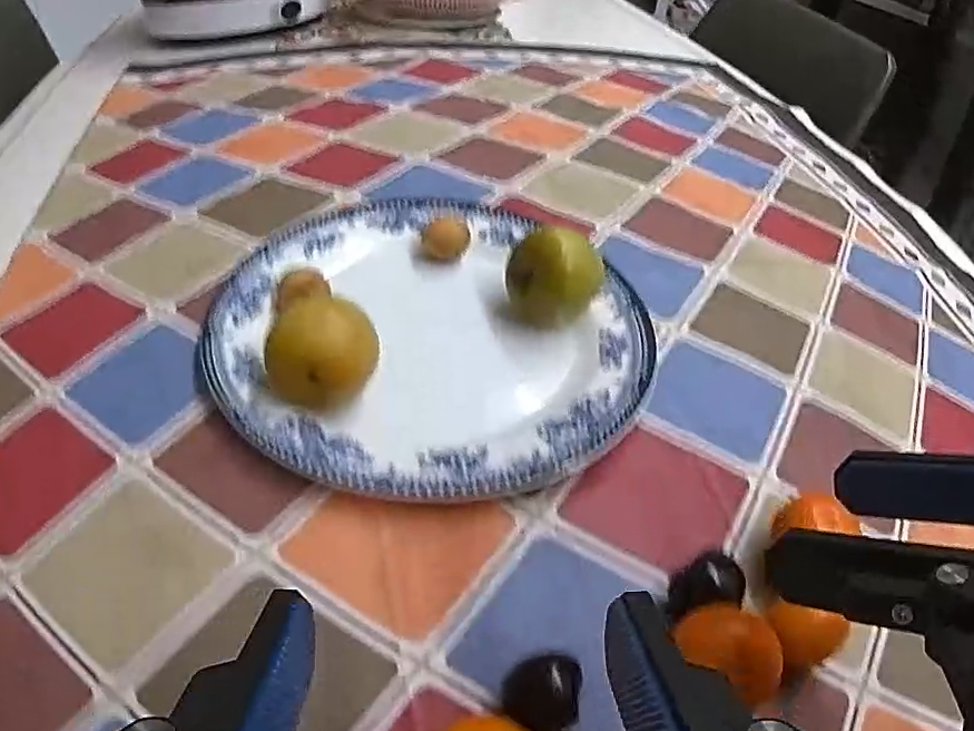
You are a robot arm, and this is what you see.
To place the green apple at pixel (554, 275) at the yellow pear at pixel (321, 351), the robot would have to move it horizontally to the left in the image.
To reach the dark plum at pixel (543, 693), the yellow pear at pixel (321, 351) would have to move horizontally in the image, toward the right.
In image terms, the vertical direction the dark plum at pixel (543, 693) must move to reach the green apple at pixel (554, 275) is up.
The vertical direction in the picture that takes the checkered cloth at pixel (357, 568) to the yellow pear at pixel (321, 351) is up.
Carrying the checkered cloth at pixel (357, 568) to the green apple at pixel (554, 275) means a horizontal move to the right in the frame.
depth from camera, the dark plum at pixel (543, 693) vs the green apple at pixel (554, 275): closer
